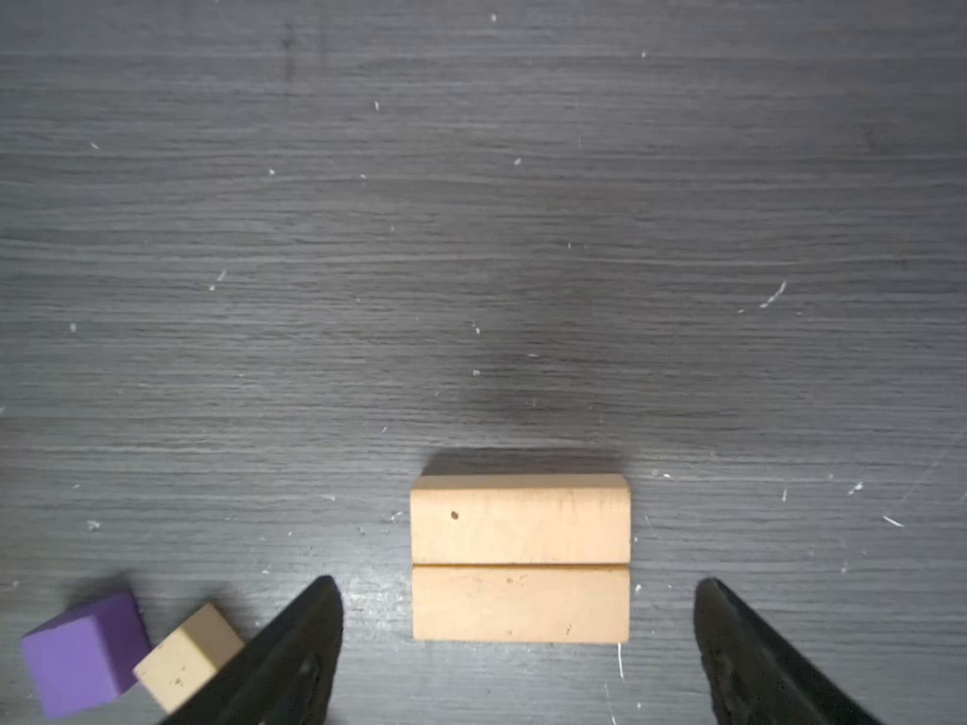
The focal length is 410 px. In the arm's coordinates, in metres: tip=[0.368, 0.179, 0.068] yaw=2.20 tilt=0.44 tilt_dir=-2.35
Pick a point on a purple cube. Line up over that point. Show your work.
Purple cube: pixel (83, 650)
Spot straight below the gripper: (528, 519)
Offset right in the image ≈ -0.158 m
Offset up in the image ≈ -0.046 m
Image right, in the arm's axes = (cos(yaw), sin(yaw)) = (cos(2.20), sin(2.20)) = (-0.589, 0.808)
Image up, in the arm's axes = (-sin(yaw), cos(yaw)) = (-0.808, -0.589)
Move = offset right × image right + offset up × image up = -0.158 × (-0.589, 0.808) + (-0.046) × (-0.808, -0.589) = (0.130, -0.101) m
Goal = tip + move = (0.368, 0.179) + (0.130, -0.101) = (0.498, 0.078) m
Distance to move = √(0.130² + (-0.101)²) = 0.165 m
Lined up already (within 0.02 m)? 0.165 ≥ 0.02, so no
